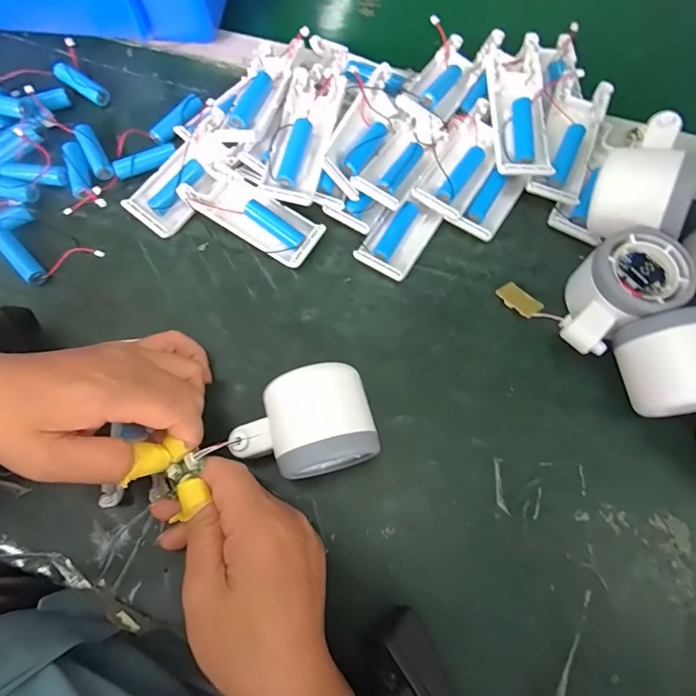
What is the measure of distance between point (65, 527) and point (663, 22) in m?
0.768

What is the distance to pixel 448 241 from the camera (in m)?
0.346

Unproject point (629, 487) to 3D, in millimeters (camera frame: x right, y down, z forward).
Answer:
(176, 87, 285)

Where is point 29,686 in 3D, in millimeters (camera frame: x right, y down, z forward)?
(-162, 172, 232)

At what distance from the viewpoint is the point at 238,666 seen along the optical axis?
197 millimetres

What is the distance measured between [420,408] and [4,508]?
268 mm

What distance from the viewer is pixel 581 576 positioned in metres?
0.268

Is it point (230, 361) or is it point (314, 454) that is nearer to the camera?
point (314, 454)

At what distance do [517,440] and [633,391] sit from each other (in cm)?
7.5

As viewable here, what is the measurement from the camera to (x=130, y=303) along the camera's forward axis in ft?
1.074

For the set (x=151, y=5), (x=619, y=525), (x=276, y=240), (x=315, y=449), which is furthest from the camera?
(x=151, y=5)

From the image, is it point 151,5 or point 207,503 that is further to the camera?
point 151,5

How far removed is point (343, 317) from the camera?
32.6cm

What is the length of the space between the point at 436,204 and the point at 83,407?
10.24 inches

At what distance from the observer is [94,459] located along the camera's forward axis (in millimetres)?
228

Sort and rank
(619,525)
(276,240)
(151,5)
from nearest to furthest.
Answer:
1. (619,525)
2. (276,240)
3. (151,5)

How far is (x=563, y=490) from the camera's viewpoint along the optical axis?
286 mm

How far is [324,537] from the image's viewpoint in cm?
27.7

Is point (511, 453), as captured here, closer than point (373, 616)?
No

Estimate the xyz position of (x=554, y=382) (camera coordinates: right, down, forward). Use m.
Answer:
(0.139, 0.023, 0.306)

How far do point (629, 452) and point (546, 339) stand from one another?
3.44 inches

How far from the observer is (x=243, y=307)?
1.081 feet

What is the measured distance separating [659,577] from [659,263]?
0.188m
